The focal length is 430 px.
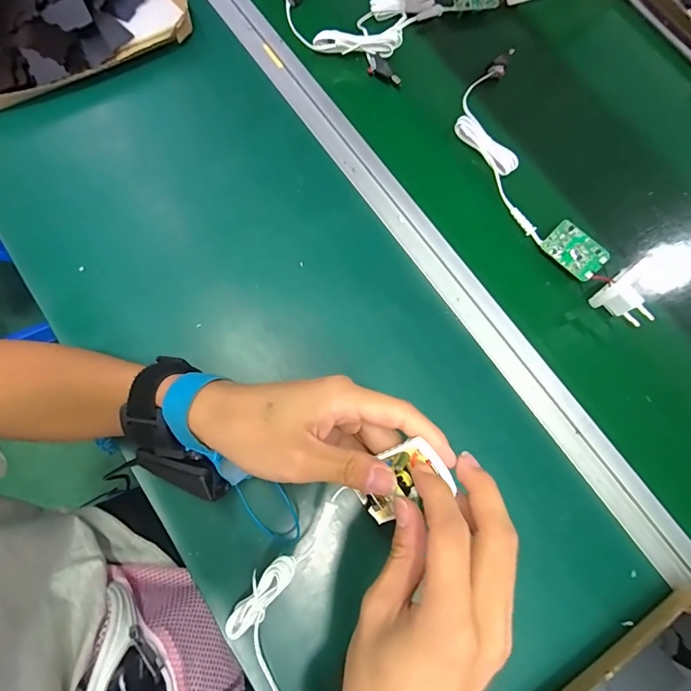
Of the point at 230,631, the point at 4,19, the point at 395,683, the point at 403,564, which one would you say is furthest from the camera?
the point at 4,19

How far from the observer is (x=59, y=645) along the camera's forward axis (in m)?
0.32

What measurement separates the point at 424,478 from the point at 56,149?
46.1 centimetres

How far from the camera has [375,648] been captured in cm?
19.3

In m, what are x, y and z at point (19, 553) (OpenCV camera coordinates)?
(-0.238, 0.152, 0.312)

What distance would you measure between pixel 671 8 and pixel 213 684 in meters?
0.90

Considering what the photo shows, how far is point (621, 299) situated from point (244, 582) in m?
0.40

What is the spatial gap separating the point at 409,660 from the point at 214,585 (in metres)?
0.19

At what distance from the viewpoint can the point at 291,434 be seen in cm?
22.6

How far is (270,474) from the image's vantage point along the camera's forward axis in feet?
0.74

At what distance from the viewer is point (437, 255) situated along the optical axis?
0.41 meters

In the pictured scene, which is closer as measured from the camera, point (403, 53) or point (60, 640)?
point (60, 640)

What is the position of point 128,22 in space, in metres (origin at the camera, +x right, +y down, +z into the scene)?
(-0.221, -0.329, 0.434)

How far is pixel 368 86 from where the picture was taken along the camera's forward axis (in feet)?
1.56

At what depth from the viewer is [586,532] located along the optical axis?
0.35 m

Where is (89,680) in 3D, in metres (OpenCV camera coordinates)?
(-0.190, 0.248, 0.316)

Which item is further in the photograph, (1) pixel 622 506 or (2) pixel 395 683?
(1) pixel 622 506

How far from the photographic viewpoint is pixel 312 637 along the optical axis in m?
0.31

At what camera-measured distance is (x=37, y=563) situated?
1.084ft

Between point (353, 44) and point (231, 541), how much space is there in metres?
0.50

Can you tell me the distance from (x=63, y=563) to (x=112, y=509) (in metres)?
0.11

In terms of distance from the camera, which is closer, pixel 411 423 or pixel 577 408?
pixel 411 423

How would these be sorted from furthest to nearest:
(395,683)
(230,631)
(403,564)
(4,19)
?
(4,19) > (230,631) > (403,564) > (395,683)
